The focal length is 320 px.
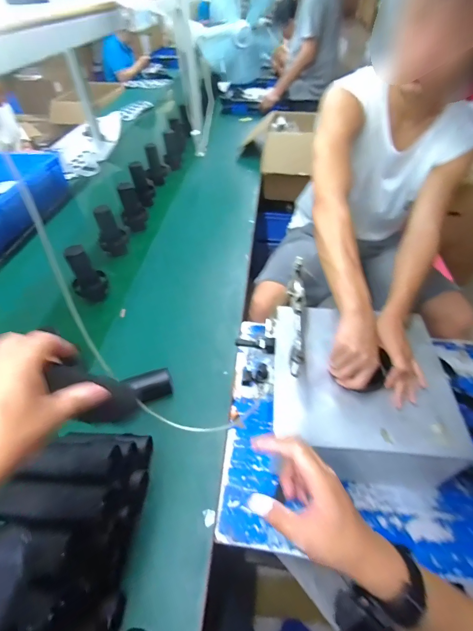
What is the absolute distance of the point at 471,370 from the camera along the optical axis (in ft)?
2.524

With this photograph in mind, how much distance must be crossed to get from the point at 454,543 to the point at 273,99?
2.497 metres

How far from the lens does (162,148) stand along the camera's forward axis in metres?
1.563

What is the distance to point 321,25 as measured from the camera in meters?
1.870

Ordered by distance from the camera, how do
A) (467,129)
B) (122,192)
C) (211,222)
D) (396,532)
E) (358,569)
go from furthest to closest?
(211,222)
(122,192)
(467,129)
(396,532)
(358,569)

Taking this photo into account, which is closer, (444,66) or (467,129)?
(444,66)

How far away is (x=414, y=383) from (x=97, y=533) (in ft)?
1.823

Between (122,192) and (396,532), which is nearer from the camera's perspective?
(396,532)

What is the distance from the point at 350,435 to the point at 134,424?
0.407 meters

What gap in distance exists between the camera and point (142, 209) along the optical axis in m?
1.185

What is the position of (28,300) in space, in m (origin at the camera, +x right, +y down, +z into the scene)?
(-0.653, -0.047, 1.000)

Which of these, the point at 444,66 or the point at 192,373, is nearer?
the point at 444,66

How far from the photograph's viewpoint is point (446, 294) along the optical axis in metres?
0.819

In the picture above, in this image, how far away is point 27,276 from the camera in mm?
1041

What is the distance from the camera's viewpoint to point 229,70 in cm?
225.6

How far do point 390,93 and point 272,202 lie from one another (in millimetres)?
999

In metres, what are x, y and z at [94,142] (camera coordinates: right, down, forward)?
(-0.794, -0.964, 1.777)

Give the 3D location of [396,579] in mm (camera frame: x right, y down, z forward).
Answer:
(161, 266, 321)

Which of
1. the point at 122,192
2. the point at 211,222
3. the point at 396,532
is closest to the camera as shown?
the point at 396,532

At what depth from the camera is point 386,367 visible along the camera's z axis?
0.562 meters

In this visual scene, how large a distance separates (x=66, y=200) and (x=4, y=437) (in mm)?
1503

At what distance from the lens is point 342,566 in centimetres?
31.7

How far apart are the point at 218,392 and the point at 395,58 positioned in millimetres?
928
